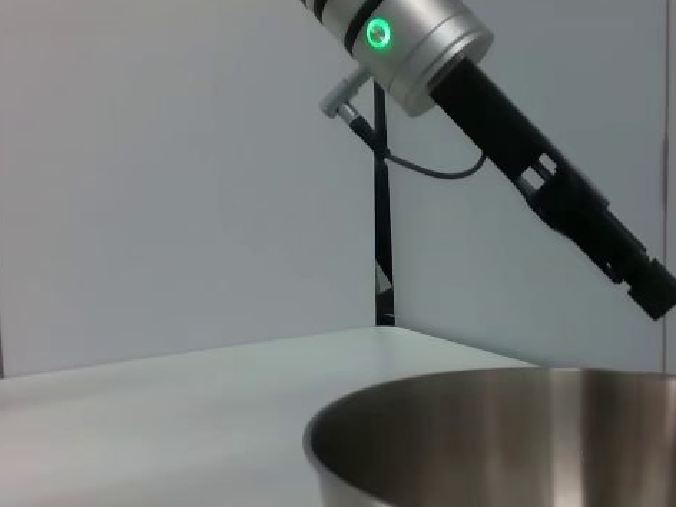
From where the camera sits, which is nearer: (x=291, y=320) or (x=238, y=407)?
(x=238, y=407)

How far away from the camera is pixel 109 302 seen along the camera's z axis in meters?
0.875

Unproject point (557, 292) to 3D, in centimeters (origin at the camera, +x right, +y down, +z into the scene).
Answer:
(19.7, 3.5, 77.1)

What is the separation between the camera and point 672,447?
0.377 meters

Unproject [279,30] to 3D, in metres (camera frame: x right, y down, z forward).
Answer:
(-0.061, -0.235, 0.922)

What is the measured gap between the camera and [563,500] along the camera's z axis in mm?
391

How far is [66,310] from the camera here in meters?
0.858

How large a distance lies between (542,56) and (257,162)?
32.6 centimetres

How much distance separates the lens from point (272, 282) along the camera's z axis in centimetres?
95.5

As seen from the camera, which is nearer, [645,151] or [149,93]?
[645,151]

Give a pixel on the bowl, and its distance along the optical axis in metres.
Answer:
(587, 484), 0.391 metres

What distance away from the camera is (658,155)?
2.140 ft

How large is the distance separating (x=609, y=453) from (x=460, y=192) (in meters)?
0.516

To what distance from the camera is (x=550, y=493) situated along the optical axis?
1.290 feet

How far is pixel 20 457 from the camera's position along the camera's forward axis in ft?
1.984

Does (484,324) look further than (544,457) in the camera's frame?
Yes

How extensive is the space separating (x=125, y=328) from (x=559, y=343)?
0.428m

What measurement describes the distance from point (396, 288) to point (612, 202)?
370mm
